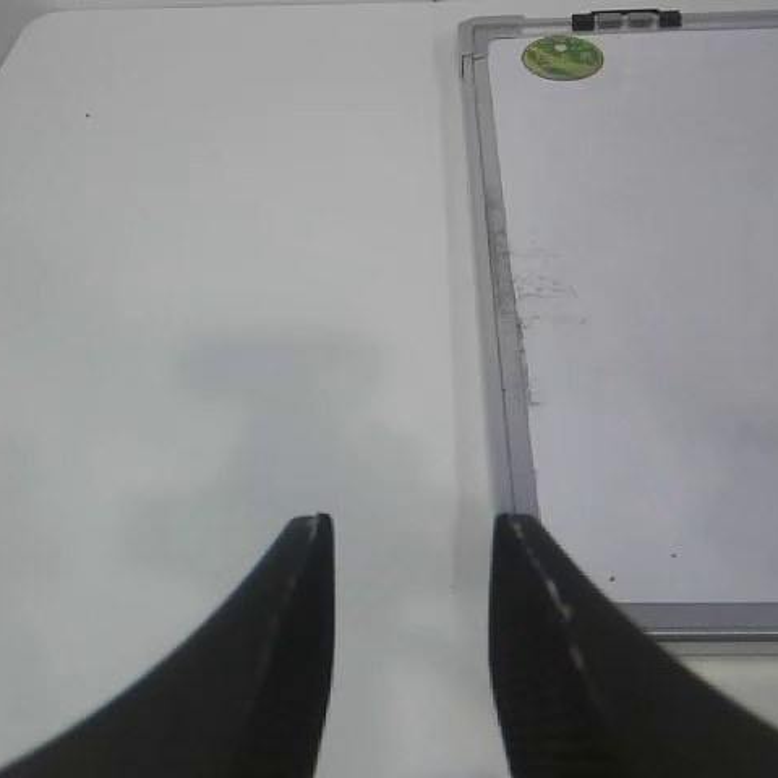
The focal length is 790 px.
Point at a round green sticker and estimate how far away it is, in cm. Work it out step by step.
Pixel: (561, 57)
Endpoints: (522, 58), (603, 58)
Apparent size = 603 - 522 = 81 px
Physical size ≈ 5.5 cm
Depth = focal length × physical size / apparent size = 790 × 5.5 / 81 = 53.6 cm
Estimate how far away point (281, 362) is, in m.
0.403
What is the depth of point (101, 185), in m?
0.497
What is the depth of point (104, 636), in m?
0.319
